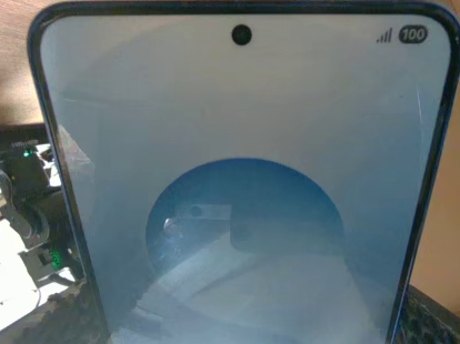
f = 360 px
finger alignment to the phone at 248,115: left by 0 mm, up by 53 mm
